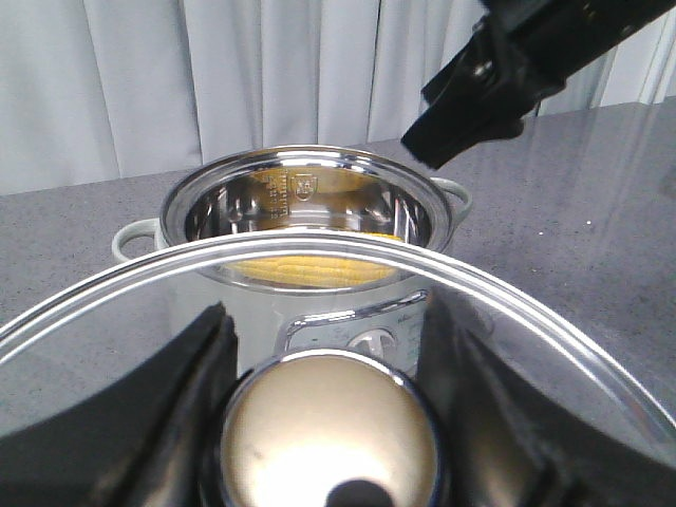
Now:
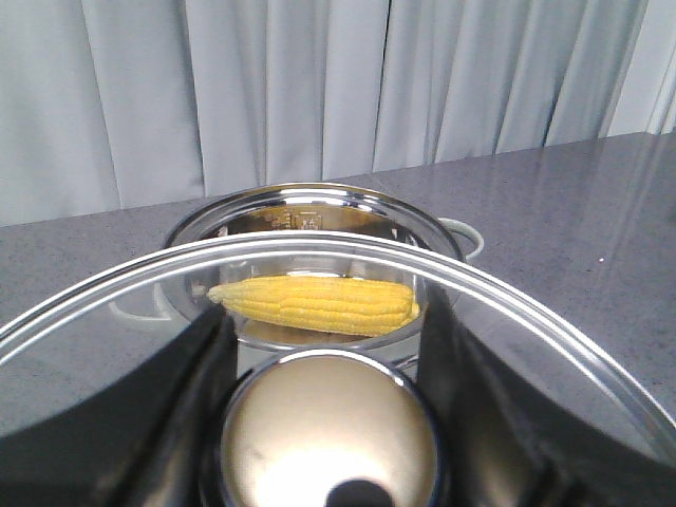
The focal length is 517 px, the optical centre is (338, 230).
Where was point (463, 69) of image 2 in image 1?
[456, 38]
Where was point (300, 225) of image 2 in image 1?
[296, 187]
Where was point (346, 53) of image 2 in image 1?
[341, 21]
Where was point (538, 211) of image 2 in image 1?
[529, 178]
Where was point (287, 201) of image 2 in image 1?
[283, 163]
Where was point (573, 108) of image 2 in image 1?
hidden
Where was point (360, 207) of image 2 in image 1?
[353, 168]
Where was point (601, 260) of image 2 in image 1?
[589, 223]
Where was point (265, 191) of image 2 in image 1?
[262, 153]
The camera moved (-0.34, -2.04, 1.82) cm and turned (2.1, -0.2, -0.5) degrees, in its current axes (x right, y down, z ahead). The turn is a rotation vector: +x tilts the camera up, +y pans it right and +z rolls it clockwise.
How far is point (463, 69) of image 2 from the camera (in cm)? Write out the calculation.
Same point in image 1: (456, 38)
Lens distortion: small
With the camera's turn undone = (456, 38) rotated by (-2.1, 0.2, 0.5) degrees = (458, 60)
Disparity in y = 60 - 69 = -9 px, too small to triangulate
Depth by eye: about 84.8 cm
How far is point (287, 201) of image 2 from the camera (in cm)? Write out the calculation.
Same point in image 1: (283, 163)
Lens distortion: small
With the camera's turn undone = (283, 163) rotated by (-2.1, 0.2, 0.5) degrees = (286, 182)
Disparity in y = 182 - 201 = -19 px
Pixels from centre = 182 - 230 = -48 px
Depth = (focal length * move down - pixels from centre * move ahead) / disparity = (517 * (-2.04) - (-48) * 1.82) / (-19) = (-1054.68 - (-87.36)) / (-19) = -967.32 / (-19) = 50.9 cm
